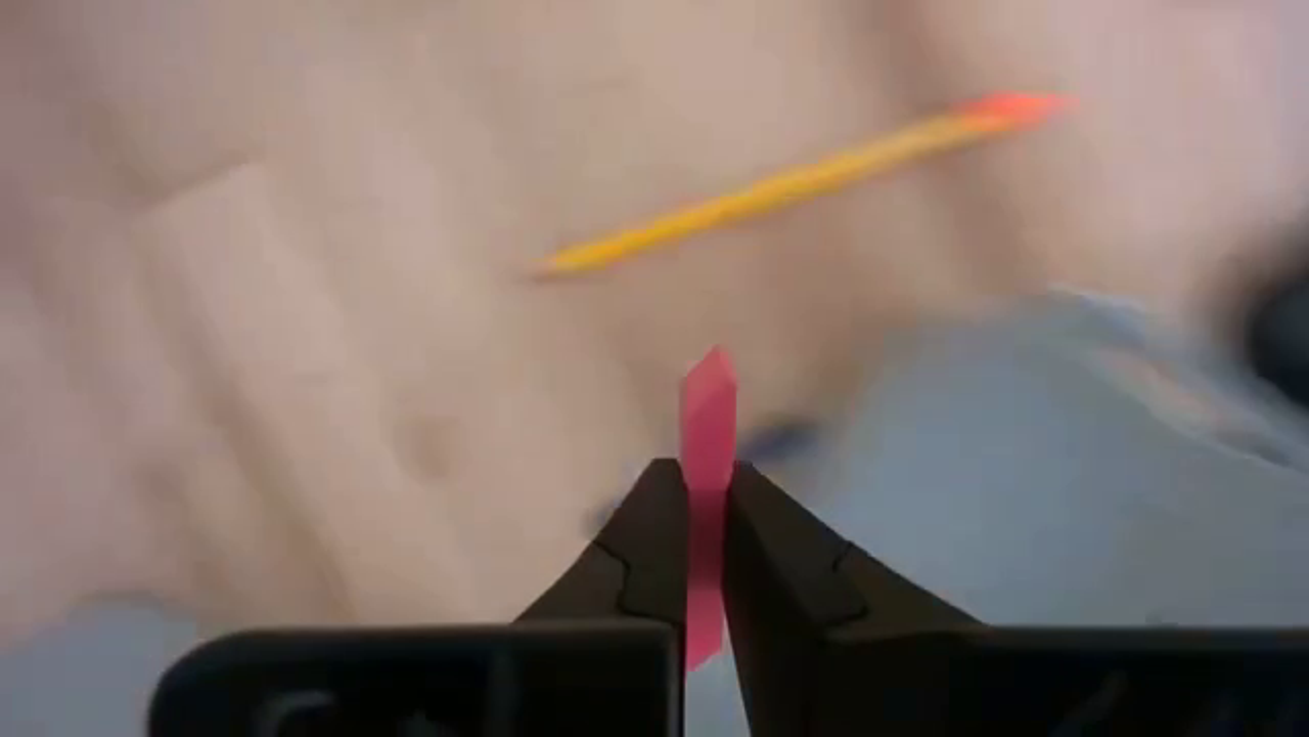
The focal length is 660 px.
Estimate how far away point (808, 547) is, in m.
0.074
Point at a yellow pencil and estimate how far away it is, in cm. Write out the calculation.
Position in the image: (1011, 111)
Opposite edges: (546, 264), (1053, 96)
Size in pixels = sqrt((1053 - 546)**2 + (264 - 96)**2) = 534 px
True size ~ 18.8 cm
Distance = focal length * true size / size in pixels = 660 * 18.8 / 534 = 23.2 cm
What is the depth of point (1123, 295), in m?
0.242
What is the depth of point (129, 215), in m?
0.223
